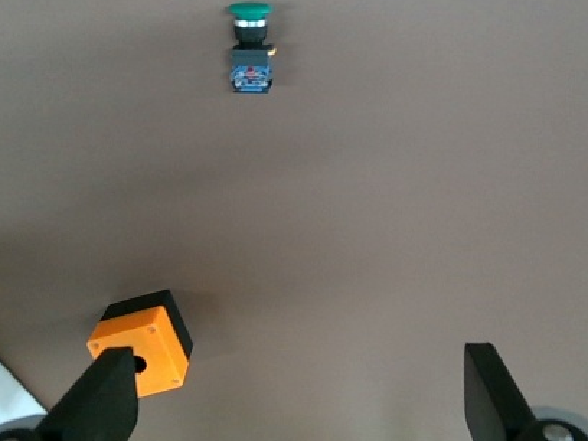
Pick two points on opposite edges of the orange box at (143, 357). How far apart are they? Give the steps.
Physical size ≈ 10.0 cm
Endpoints: (127, 299), (153, 394)
Size in pixels = √((153 - 127)² + (394 - 299)²) = 98 px
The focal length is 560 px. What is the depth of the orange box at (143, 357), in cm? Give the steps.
Depth = focal length · physical size / size in pixels = 560 · 10.0 / 98 = 57.1 cm
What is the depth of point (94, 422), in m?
0.13
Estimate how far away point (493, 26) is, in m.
0.53
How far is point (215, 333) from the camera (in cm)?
62.0
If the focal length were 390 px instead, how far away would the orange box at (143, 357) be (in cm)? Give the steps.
Depth = focal length · physical size / size in pixels = 390 · 10.0 / 98 = 39.8 cm
